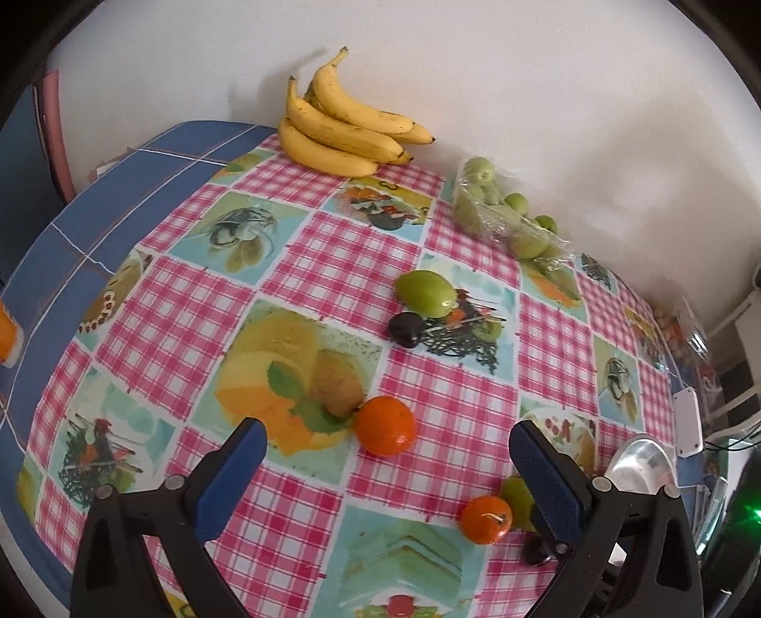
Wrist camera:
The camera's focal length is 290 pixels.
1. What does the orange measure across? Reply in plain English.
About 3.9 centimetres.
2. Quick one: the green fruit or the brown kiwi, which is farther out from the camera? Reply in plain English.
the green fruit
3. Which of these two is further from the camera: the orange, the dark plum? Reply in plain English.
I think the dark plum.
